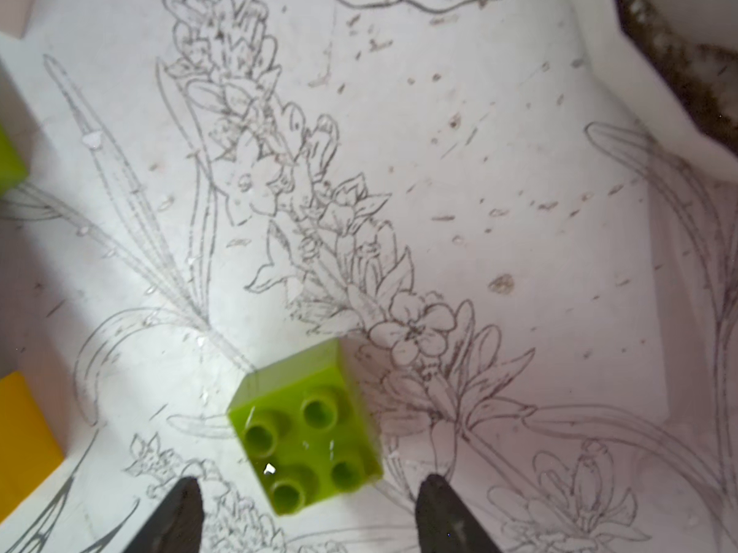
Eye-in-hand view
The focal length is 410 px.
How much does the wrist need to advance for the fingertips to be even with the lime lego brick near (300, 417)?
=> 1.3 centimeters.
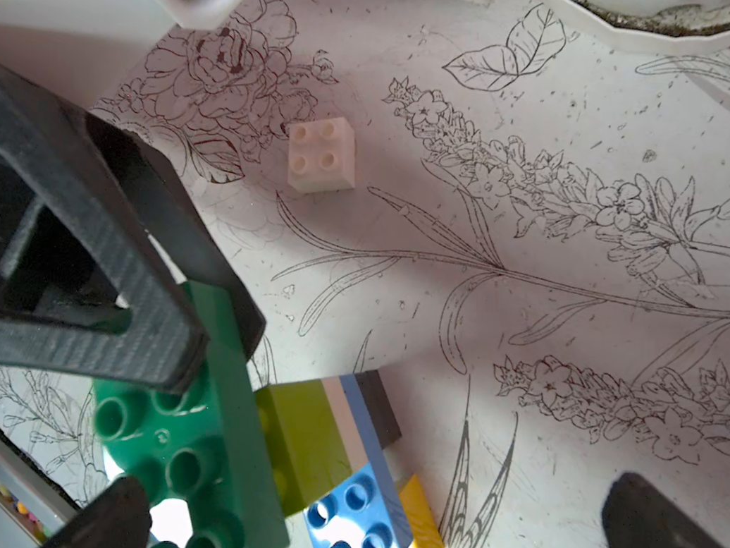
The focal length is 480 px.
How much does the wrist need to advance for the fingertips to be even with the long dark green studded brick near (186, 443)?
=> 1.3 centimeters.
